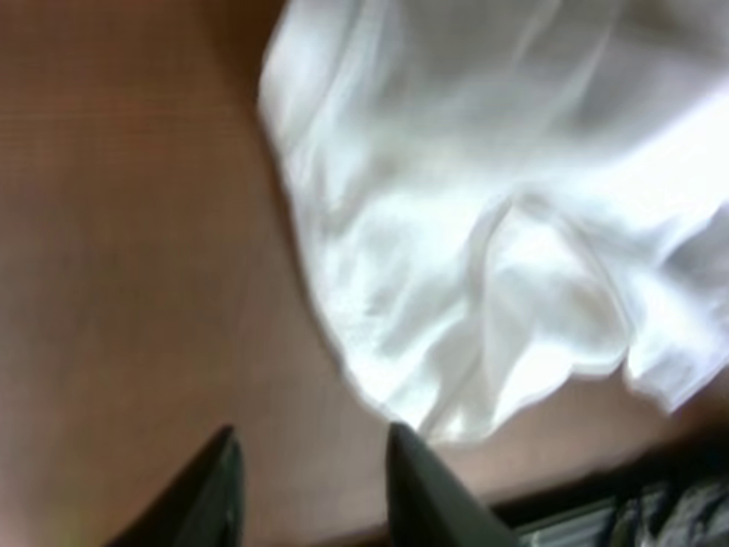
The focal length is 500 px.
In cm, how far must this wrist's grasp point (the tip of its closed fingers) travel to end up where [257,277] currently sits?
9.6

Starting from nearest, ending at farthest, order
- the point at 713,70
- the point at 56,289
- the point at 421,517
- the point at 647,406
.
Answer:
the point at 421,517, the point at 56,289, the point at 713,70, the point at 647,406

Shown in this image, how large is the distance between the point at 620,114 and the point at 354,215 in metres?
0.12

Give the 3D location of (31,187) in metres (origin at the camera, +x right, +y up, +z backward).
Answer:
(-0.098, 0.025, -0.136)

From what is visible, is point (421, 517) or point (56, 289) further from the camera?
point (56, 289)

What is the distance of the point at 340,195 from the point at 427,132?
0.124ft

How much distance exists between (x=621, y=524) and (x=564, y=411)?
4.91 inches

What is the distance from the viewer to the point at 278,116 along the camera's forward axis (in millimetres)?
155

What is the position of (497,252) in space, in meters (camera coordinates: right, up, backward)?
(0.056, 0.009, -0.217)

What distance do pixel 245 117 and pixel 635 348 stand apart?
0.690 feet

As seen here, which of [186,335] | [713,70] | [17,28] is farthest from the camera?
[713,70]

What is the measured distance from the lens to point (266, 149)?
0.520 feet

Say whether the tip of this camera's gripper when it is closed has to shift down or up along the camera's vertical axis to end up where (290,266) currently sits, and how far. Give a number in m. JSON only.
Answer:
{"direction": "up", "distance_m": 0.037}

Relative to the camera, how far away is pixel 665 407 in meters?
0.34

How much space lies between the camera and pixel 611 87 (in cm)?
19.8

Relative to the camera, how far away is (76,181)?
0.14m

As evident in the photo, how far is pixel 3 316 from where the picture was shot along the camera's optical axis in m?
0.15

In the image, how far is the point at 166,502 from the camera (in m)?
0.06

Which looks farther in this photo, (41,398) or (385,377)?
(385,377)

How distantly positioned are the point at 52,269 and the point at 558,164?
192 millimetres

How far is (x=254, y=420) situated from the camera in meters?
0.21

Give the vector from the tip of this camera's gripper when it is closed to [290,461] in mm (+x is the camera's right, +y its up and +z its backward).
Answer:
(-26, -56, -138)

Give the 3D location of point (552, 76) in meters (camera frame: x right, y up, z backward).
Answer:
(0.068, 0.072, -0.186)

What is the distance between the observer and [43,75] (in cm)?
12.5

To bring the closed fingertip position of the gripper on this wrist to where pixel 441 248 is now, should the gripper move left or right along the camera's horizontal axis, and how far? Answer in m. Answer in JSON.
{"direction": "right", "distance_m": 0.040}

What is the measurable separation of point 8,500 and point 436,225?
20.4 centimetres

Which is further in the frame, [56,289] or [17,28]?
[56,289]
